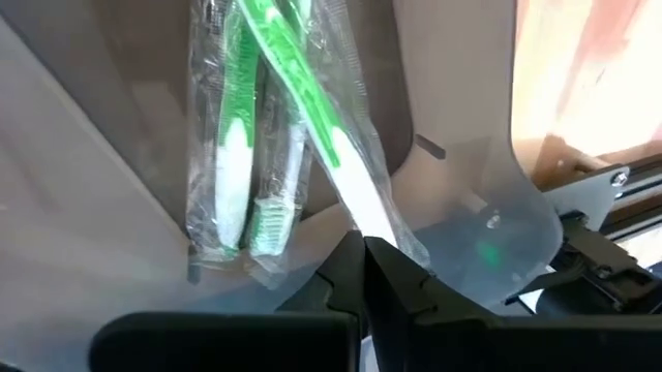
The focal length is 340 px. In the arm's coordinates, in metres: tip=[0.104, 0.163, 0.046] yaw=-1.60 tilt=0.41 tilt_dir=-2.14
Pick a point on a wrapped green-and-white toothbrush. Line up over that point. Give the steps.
Wrapped green-and-white toothbrush: at (311, 103)
Spot straight below the gripper: (311, 165)
Error right in the picture ≈ -0.004 m
Error up in the picture ≈ 0.033 m
Picture right, in the arm's axes = (cos(yaw), sin(yaw)) = (cos(-1.60), sin(-1.60)) = (-0.029, -1.000)
Picture up, in the arm's axes = (-sin(yaw), cos(yaw)) = (1.000, -0.029)
Move = error right × picture right + error up × picture up = -0.004 × (-0.029, -1.000) + 0.033 × (1.000, -0.029) = (0.033, 0.003) m
Target = tip + move = (0.104, 0.163) + (0.033, 0.003) = (0.137, 0.166) m
Distance to move = √(0.033² + 0.003²) = 0.033 m
Lined up to begin with (within 0.02 m)? 0.033 ≥ 0.02, so no
